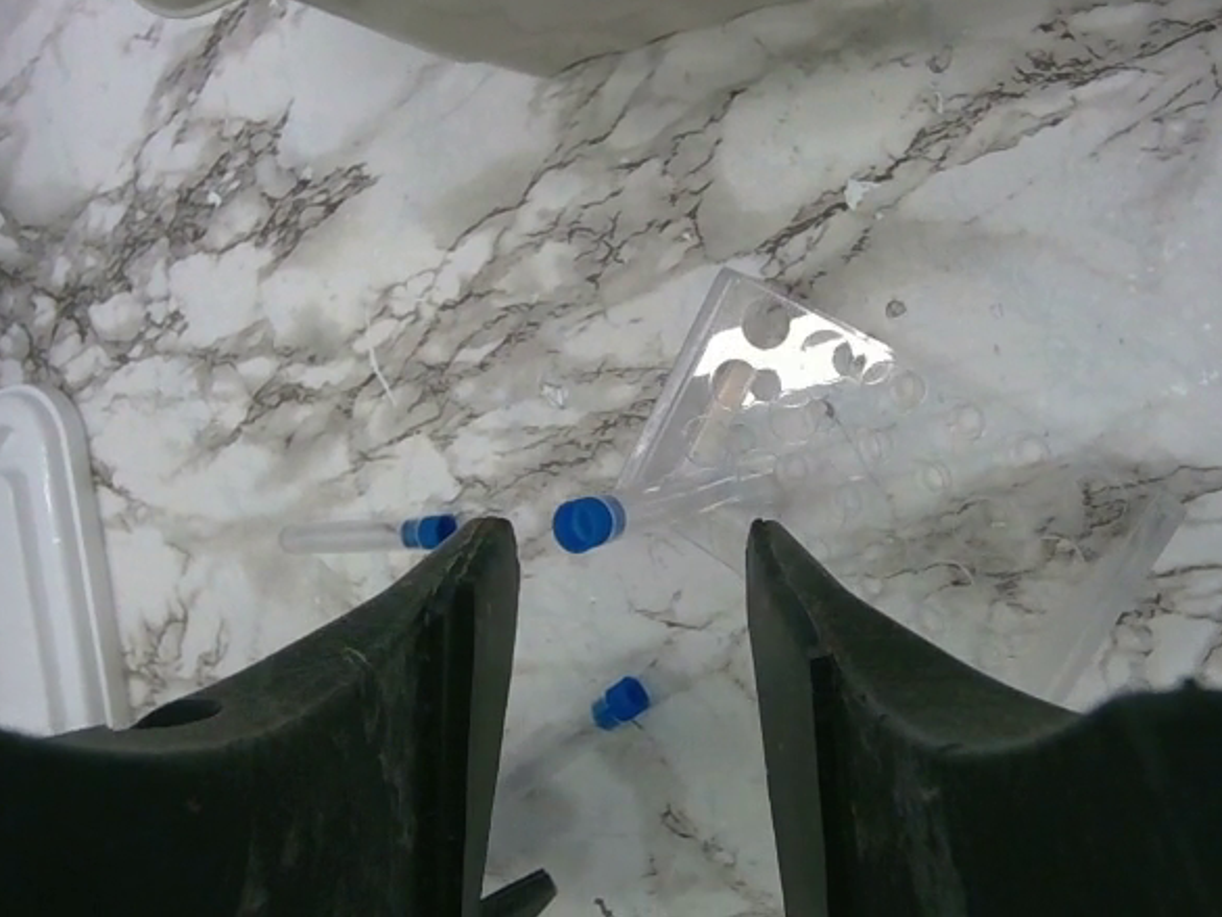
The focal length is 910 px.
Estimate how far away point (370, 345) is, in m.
0.356
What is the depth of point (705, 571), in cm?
29.9
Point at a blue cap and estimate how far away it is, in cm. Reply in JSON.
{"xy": [592, 514], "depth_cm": 21.8}
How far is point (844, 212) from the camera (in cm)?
27.5
